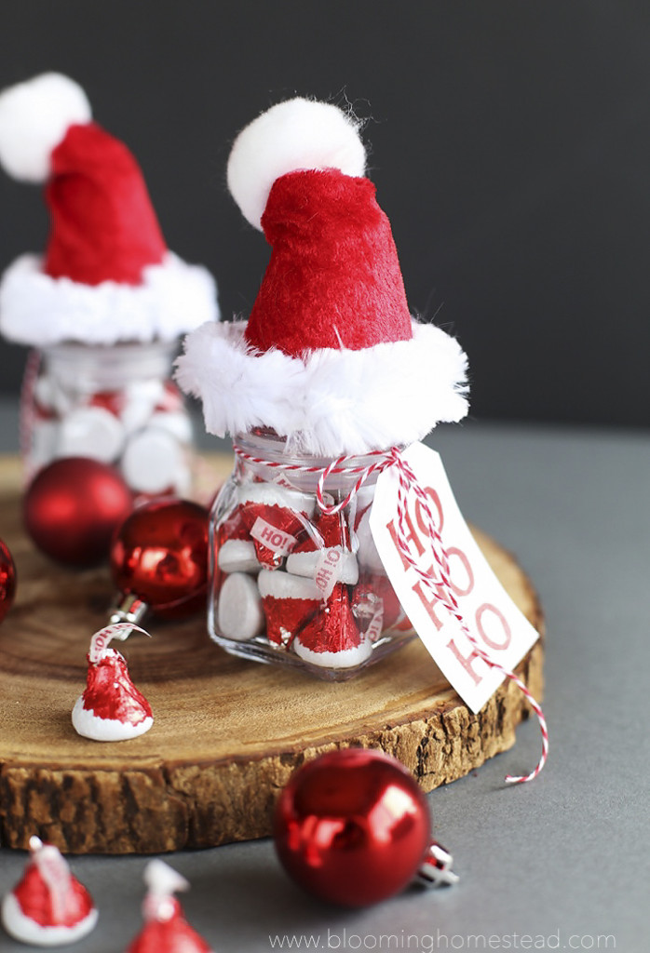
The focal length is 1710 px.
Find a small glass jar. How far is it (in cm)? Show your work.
Pixel: (299, 565)
Endpoints: (246, 434), (345, 677)
Apparent size = √((345 − 246)² + (677 − 434)²) = 262 px
Physical size ≈ 7.4 cm
Depth = focal length × physical size ÷ apparent size = 1710 × 7.4 ÷ 262 = 48.3 cm
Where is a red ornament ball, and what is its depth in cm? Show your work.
Pixel: (353, 826)
Endpoints: (349, 905), (355, 748)
Apparent size = √((355 − 349)² + (905 − 748)²) = 157 px
Physical size ≈ 3.8 cm
Depth = focal length × physical size ÷ apparent size = 1710 × 3.8 ÷ 157 = 41.4 cm
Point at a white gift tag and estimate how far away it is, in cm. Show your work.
Pixel: (461, 577)
Endpoints: (395, 466), (495, 689)
Apparent size = √((495 − 395)² + (689 − 466)²) = 244 px
Physical size ≈ 7.0 cm
Depth = focal length × physical size ÷ apparent size = 1710 × 7.0 ÷ 244 = 49.1 cm
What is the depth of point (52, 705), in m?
0.474
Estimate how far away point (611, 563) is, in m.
0.653
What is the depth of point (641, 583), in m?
0.633
